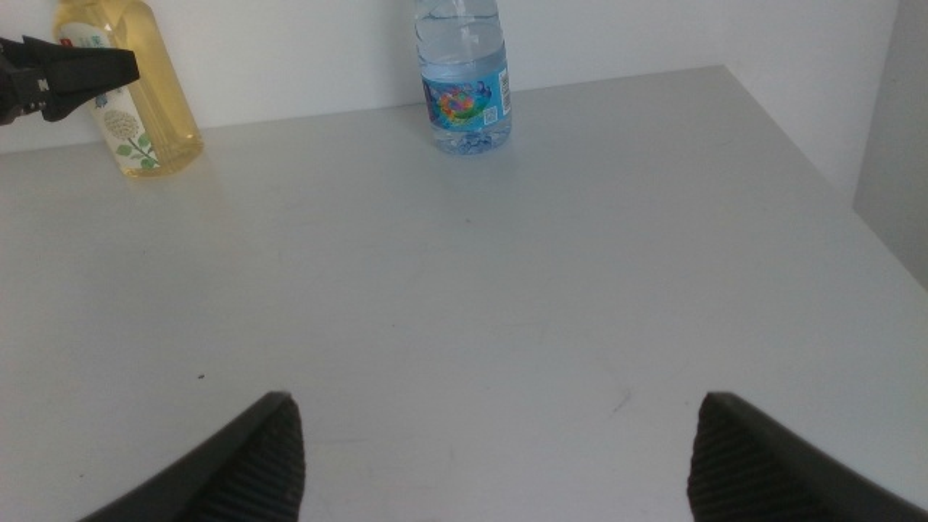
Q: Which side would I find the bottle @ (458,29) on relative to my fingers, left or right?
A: Confirmed: left.
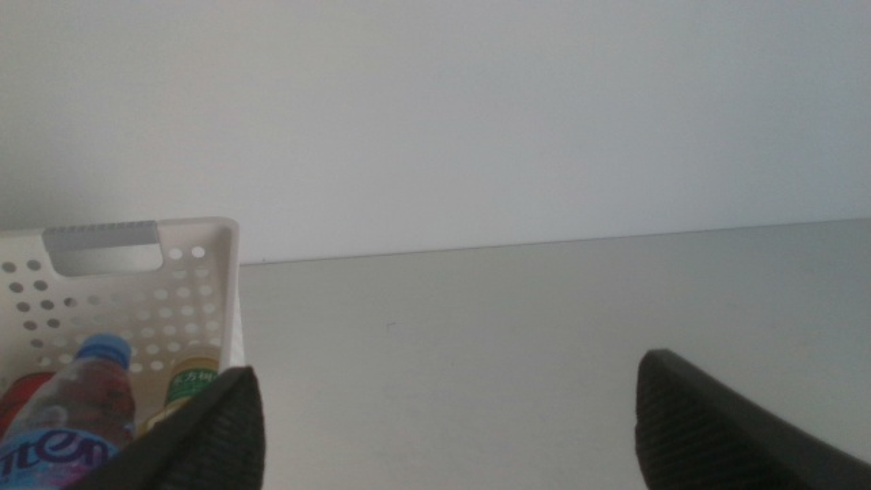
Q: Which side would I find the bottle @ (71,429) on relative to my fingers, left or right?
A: Confirmed: left.
